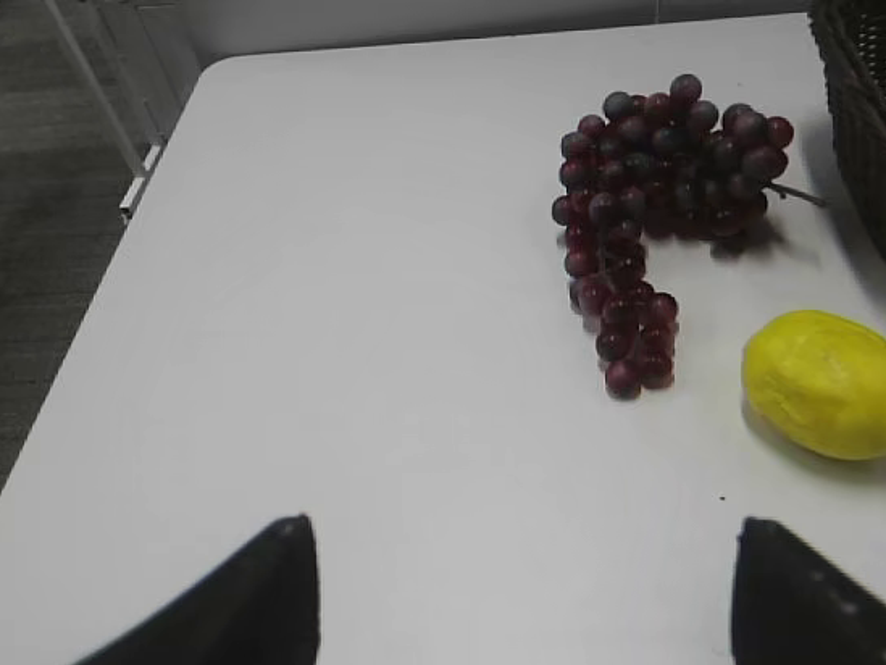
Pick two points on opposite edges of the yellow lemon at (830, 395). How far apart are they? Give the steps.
True span ≈ 6.2 cm
Opposite edges: (805, 447), (866, 326)
Span in pixels = sqrt((866 - 805)^2 + (447 - 326)^2) = 136 px
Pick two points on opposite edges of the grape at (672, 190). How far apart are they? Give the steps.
True span ≈ 14.9 cm
Opposite edges: (576, 310), (743, 103)
Span in pixels = sqrt((743 - 576)^2 + (310 - 103)^2) = 266 px
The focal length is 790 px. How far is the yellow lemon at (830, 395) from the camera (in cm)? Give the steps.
Distance = focal length * true span / span in pixels = 790 * 6.2 / 136 = 36.0 cm
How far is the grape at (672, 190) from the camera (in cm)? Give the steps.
Distance = focal length * true span / span in pixels = 790 * 14.9 / 266 = 44.3 cm
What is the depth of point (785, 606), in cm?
9.8
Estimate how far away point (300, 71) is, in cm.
62.8
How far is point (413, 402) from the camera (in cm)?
41.9
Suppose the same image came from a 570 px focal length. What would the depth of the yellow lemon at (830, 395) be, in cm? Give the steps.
Distance = focal length * true span / span in pixels = 570 * 6.2 / 136 = 26.0 cm
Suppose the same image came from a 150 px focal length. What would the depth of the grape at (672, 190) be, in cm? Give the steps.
Distance = focal length * true span / span in pixels = 150 * 14.9 / 266 = 8.4 cm
